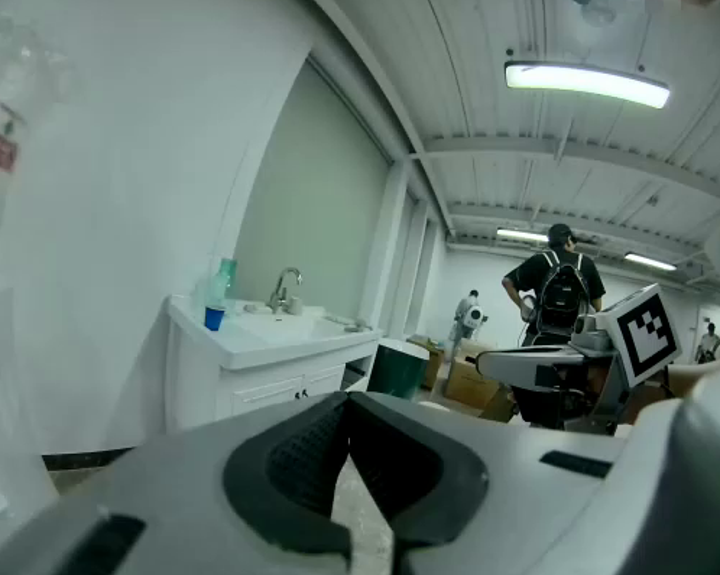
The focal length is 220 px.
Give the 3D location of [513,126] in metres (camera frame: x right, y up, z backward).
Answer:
(1.617, 1.652, -1.700)

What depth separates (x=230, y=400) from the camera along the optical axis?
0.503 meters

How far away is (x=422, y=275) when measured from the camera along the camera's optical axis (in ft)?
12.804

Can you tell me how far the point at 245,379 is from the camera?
1.754 feet

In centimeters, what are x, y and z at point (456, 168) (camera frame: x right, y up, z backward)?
(138.0, 168.4, -275.4)

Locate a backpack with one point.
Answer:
(561, 298)

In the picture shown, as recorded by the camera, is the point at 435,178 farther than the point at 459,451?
Yes

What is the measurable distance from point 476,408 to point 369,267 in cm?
208.3

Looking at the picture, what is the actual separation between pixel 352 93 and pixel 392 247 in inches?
62.27

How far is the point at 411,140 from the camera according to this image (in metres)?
2.165

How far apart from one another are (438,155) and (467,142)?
37.0 cm

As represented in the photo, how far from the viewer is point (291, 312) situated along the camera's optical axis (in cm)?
119.6

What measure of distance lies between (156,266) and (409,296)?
9.747 feet

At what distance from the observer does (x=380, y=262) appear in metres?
2.352

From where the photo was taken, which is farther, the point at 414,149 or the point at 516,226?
the point at 516,226

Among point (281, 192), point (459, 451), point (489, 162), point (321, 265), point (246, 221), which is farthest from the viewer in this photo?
point (489, 162)

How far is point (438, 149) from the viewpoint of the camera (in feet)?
7.413

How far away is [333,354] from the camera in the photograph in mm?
894
